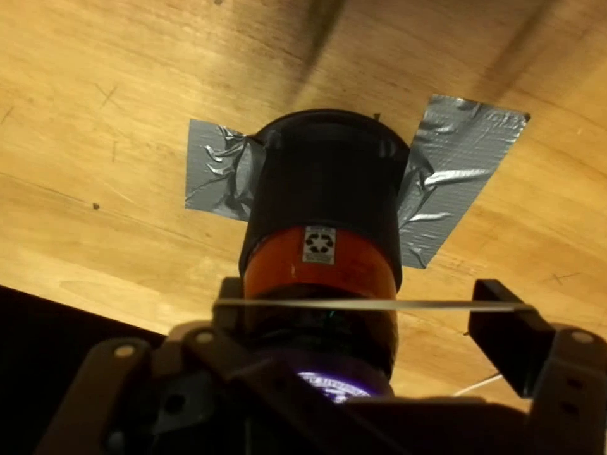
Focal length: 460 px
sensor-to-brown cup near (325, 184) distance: 21.4 cm.
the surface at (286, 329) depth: 16.7 cm.
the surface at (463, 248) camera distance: 30.2 cm.
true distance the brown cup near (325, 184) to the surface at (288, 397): 13.8 cm.
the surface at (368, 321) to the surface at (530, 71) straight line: 13.4 cm.
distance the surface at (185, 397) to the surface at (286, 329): 5.9 cm.
